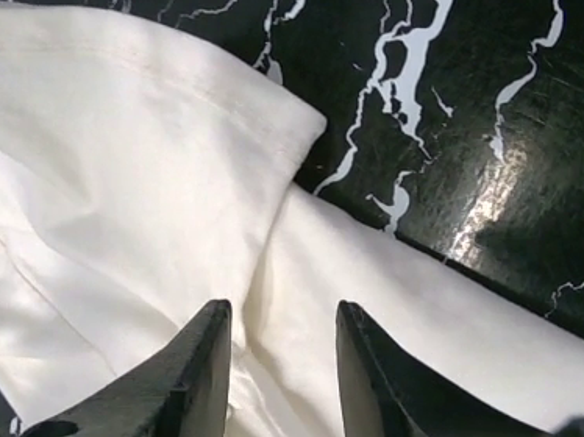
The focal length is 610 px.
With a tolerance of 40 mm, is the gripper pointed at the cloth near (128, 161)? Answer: No
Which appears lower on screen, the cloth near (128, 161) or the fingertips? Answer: The fingertips
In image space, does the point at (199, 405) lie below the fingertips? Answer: Yes
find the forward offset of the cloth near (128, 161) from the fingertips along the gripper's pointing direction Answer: About 0.101 m
